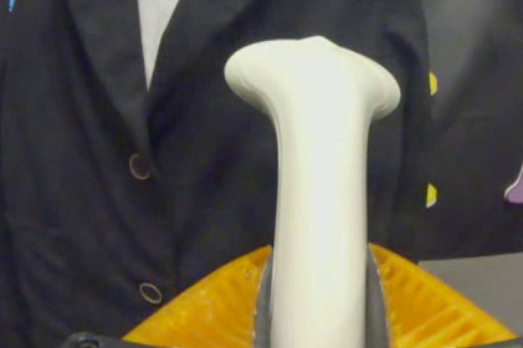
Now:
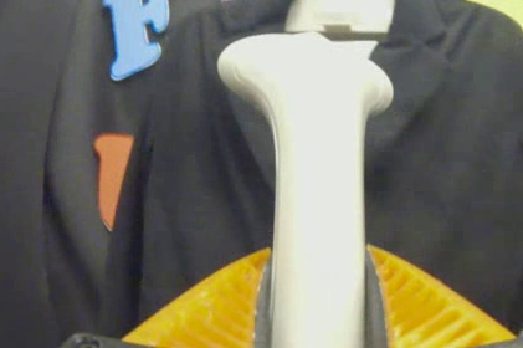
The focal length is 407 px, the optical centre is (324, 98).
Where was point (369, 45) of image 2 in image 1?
out of view
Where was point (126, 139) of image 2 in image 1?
hidden
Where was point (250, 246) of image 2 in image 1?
[92, 155]
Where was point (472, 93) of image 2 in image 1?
out of view
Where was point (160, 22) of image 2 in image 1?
out of view
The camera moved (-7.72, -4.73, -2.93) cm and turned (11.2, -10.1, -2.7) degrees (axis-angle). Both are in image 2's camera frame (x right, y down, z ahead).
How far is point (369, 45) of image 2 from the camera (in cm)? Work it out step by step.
Match in image 1: out of view, so can't triangulate
Depth ~ 41.4 cm
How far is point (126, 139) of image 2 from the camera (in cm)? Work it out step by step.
Match in image 1: hidden, so can't triangulate
Depth ~ 91.9 cm
